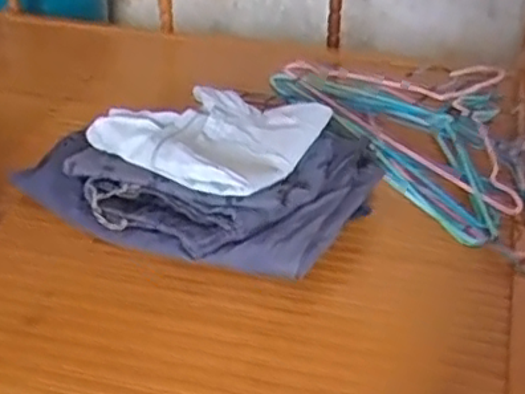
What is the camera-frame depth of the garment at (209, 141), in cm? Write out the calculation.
Edge pixels: (92, 122), (304, 155)
Physical size parallel to the image plane ≈ 20.7 cm
Size in pixels = √((304 − 92)² + (155 − 122)²) = 215 px
Focal length ≈ 740 px
Distance = focal length × physical size ÷ size in pixels = 740 × 20.7 ÷ 215 = 71.2 cm
